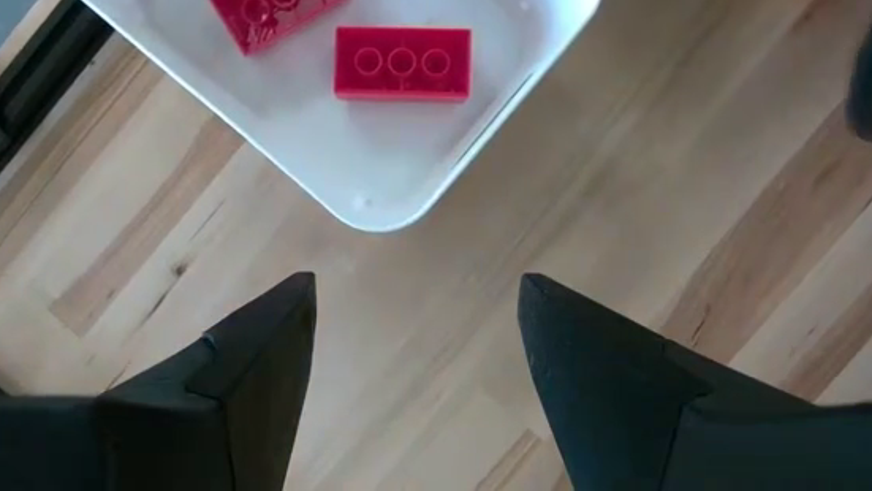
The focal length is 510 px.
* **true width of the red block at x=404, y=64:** 3 centimeters.
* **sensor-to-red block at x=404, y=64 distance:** 25 centimeters.
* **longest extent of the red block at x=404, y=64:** 6 centimeters.
